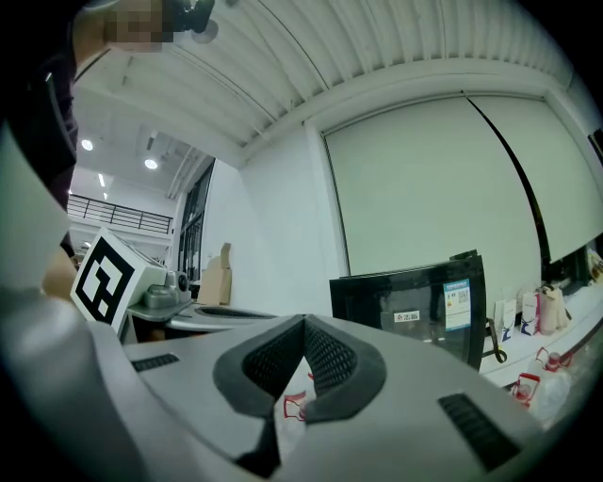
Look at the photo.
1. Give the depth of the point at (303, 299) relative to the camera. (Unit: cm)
104.3
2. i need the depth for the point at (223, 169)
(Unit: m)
2.342
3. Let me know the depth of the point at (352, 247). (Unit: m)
1.074
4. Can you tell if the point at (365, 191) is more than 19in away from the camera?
yes
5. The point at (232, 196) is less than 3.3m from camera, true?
yes
